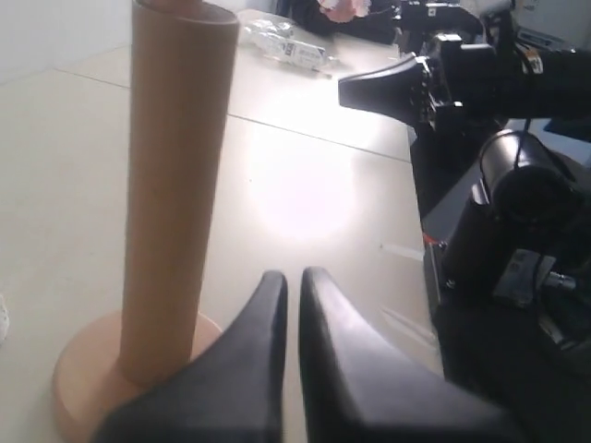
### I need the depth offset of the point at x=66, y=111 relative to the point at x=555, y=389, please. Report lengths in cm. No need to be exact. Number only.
33

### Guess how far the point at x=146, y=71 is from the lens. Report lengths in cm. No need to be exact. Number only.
21

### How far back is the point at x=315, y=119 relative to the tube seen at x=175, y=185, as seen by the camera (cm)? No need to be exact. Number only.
65

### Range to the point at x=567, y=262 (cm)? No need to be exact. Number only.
46

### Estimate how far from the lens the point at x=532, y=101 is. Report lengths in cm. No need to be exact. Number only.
38

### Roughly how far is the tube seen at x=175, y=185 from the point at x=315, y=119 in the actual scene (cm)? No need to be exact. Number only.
67

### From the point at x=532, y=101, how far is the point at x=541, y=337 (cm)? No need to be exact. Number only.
22

